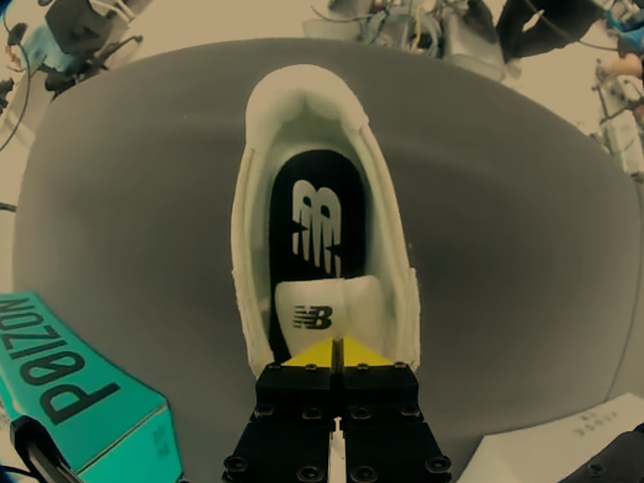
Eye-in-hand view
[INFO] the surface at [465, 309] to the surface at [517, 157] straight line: 15.2 centimetres
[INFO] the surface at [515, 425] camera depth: 16.6 centimetres
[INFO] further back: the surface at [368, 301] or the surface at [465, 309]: The surface at [465, 309]
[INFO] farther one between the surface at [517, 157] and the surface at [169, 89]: The surface at [169, 89]
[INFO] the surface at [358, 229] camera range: 15.0 centimetres
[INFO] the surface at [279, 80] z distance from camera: 8.7 centimetres
